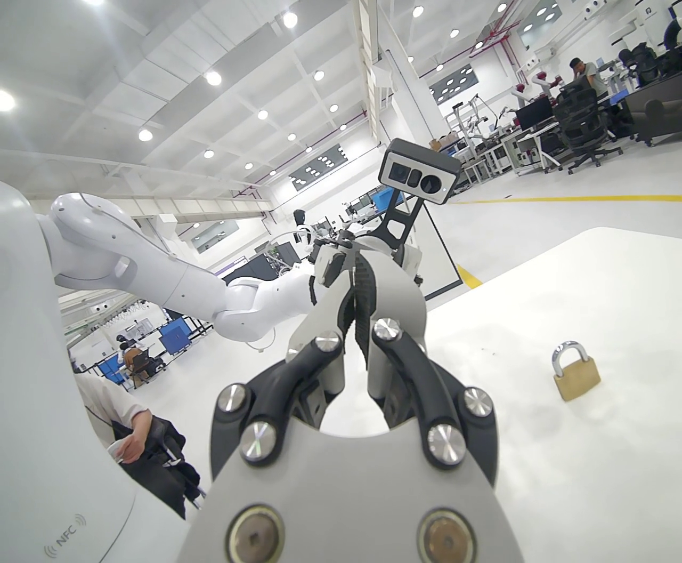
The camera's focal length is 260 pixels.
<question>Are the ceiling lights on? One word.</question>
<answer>Yes</answer>
<question>Quick check: how far is the padlock seen at (576, 372) from the spot at (170, 177), in m? Leave out the unit.</question>
<answer>6.8</answer>
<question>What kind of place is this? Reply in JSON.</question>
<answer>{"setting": "large indoor robotics lab or workshop"}</answer>
<question>What's the depth of the spot at (176, 323) in this frame, in m? Leave out the unit.</question>
<answer>5.3</answer>
<question>What's the distance to the spot at (493, 78) from the camera position, in m? Leave out the unit.</question>
<answer>6.0</answer>
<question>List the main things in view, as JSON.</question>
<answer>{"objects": ["padlock", "white table", "robot gripper", "white robot arm", "camera", "office chairs", "desks", "monitors", "people", "ceiling lights"]}</answer>
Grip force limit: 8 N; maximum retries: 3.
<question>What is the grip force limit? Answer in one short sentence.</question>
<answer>The grip force limit is 8 N.</answer>
<question>Need depth of the spot at (178, 147) from the camera. In m, please. Leave out the unit.</question>
<answer>4.9</answer>
